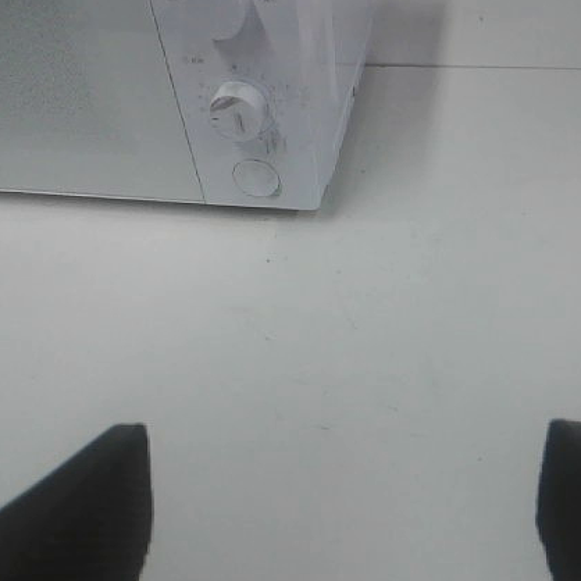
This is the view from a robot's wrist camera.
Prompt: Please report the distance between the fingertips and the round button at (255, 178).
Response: Around 0.42 metres

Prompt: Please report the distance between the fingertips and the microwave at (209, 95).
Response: Around 0.39 metres

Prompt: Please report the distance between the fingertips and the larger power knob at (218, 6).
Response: Around 0.35 metres

